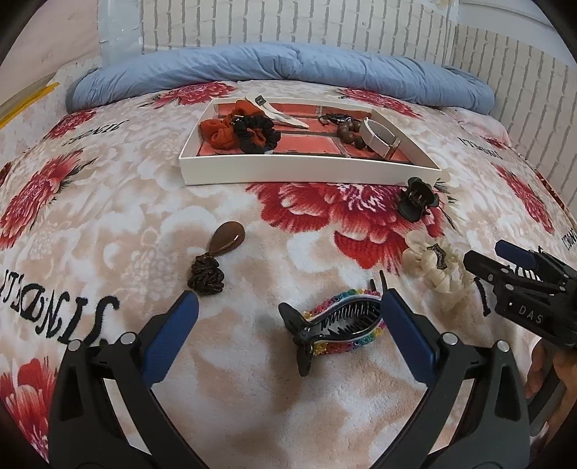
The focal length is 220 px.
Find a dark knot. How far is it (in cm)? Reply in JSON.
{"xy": [207, 277], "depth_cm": 14.8}
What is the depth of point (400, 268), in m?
0.176
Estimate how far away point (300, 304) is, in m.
0.152
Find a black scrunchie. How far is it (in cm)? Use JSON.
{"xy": [255, 121], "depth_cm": 25.9}
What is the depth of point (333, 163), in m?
0.226
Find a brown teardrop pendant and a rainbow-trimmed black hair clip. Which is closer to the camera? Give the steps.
Brown teardrop pendant: at (227, 238), depth ≈ 18.0 cm
Rainbow-trimmed black hair clip: at (347, 321), depth ≈ 12.8 cm
Depths: 12.8 < 18.0
Answer: rainbow-trimmed black hair clip
